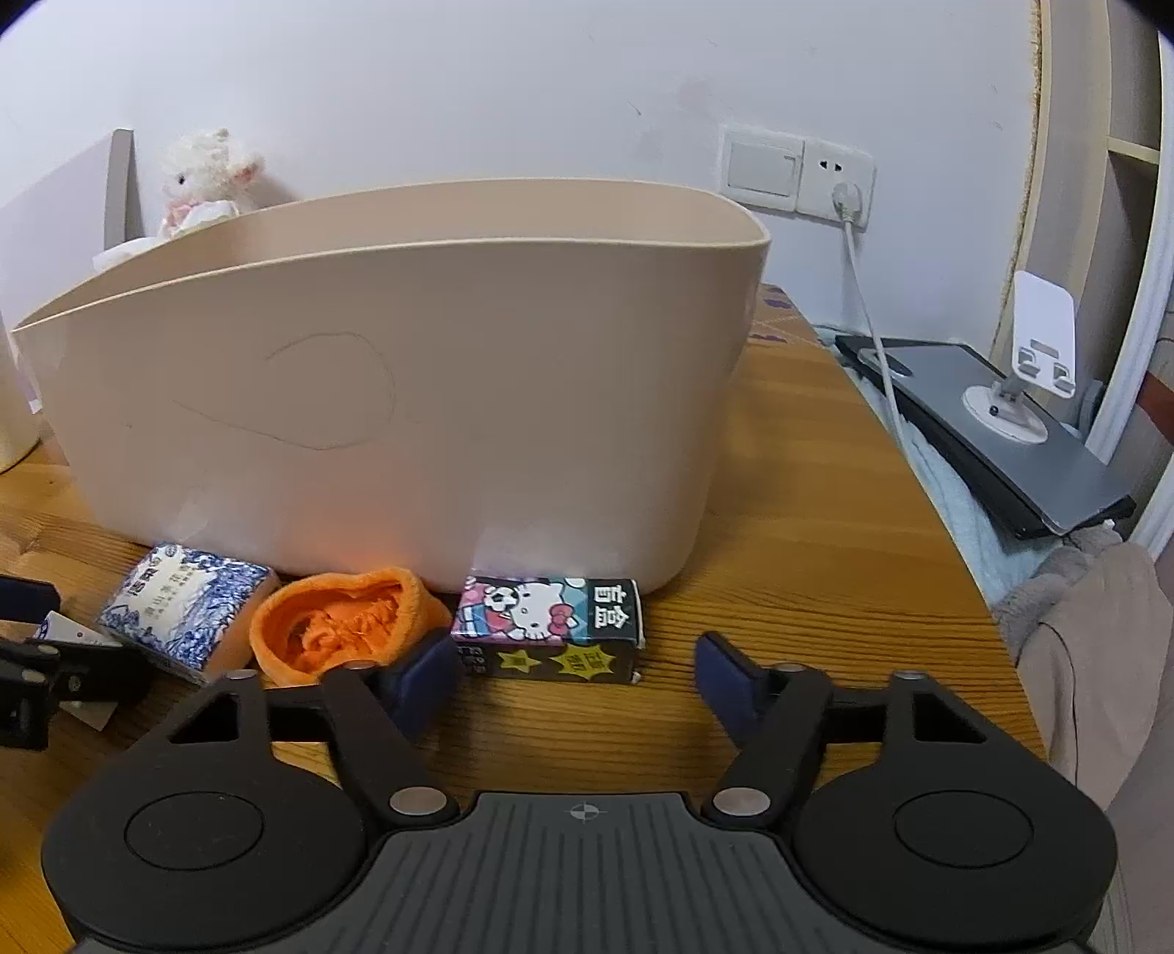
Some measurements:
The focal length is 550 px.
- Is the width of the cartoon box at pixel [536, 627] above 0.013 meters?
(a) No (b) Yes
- b
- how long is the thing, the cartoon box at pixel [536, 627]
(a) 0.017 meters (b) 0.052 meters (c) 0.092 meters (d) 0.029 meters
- b
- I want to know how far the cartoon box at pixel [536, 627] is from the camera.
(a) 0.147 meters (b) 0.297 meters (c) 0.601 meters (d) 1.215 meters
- a
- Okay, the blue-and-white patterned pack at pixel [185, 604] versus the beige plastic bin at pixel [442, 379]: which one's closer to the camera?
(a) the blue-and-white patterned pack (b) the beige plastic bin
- b
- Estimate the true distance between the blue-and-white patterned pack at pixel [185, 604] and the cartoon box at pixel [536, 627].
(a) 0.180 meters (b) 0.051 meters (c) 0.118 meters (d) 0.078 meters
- c
